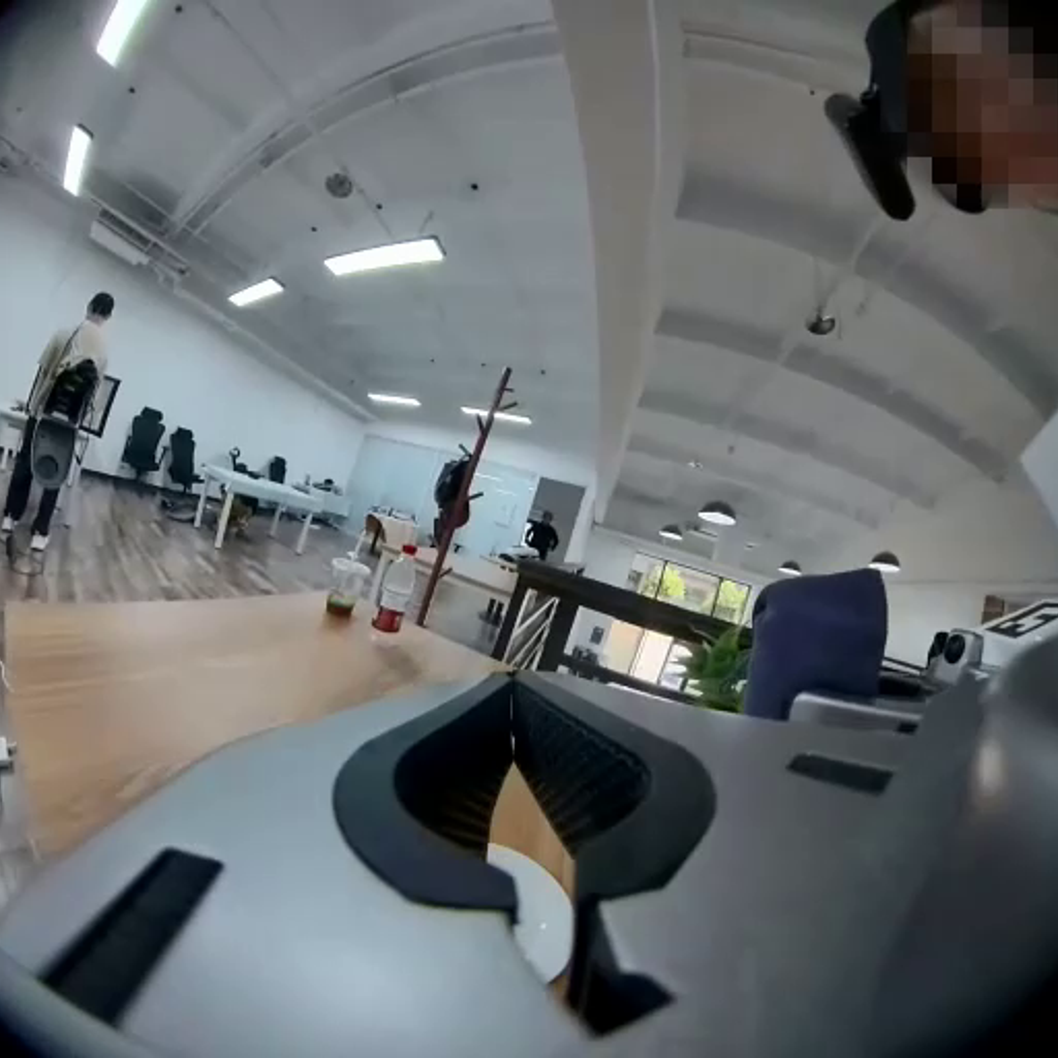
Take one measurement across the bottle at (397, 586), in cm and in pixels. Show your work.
Real span ≈ 19.0 cm
Endpoints: (383, 631), (411, 544)
Apparent span = √((411 - 383)² + (631 - 544)²) = 91 px
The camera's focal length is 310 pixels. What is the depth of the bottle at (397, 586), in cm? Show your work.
Distance = focal length × real span / apparent span = 310 × 19.0 / 91 = 64.7 cm
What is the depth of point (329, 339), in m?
4.50
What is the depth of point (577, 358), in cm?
380.0
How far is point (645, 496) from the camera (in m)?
5.79
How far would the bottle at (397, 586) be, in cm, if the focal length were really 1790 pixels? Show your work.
Distance = focal length × real span / apparent span = 1790 × 19.0 / 91 = 373.7 cm
